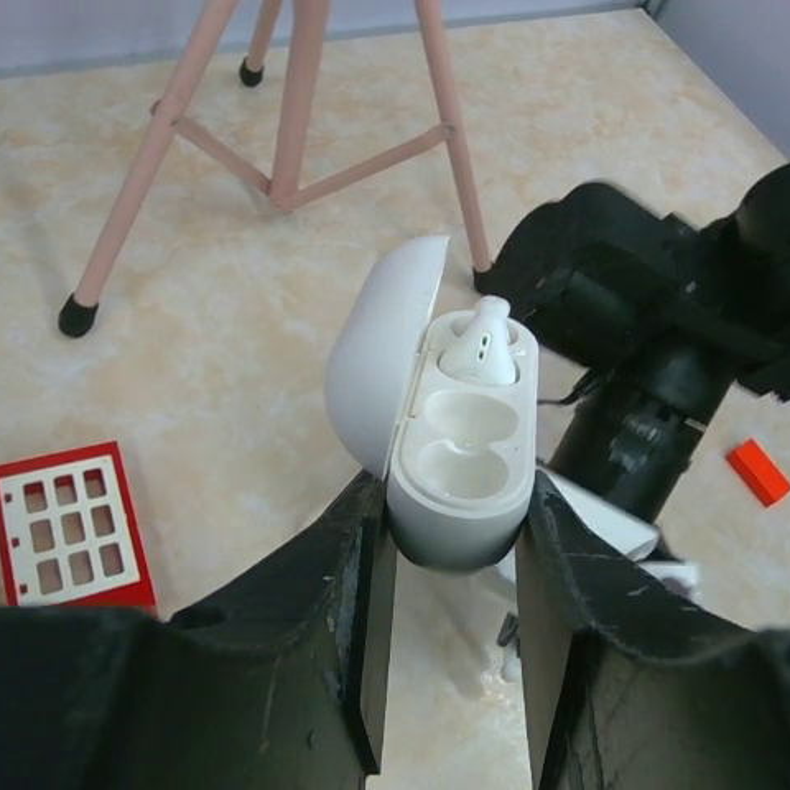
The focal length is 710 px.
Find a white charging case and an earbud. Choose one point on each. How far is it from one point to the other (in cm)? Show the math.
White charging case: at (438, 435), depth ≈ 11.7 cm
Earbud: at (478, 361), depth ≈ 12.6 cm
Offset in the image plane ≈ 1.4 cm
Depth offset = 12.6 - 11.7 = 0.9 cm
Total distance = √(offset in the image plane² + depth offset²) = √(1.4² + 0.9²) = 1.7 cm
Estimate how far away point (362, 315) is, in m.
0.121
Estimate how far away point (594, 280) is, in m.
0.273
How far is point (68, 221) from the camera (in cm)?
49.3
